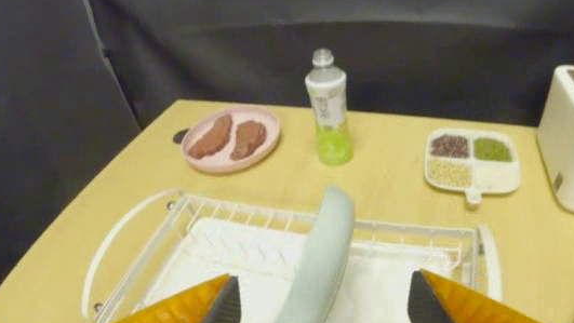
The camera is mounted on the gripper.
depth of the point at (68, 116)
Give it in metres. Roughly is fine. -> 0.82
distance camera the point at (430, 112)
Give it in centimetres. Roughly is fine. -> 72
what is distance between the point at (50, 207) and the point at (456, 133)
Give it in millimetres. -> 1027
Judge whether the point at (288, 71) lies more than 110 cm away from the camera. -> nope
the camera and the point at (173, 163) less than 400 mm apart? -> nope
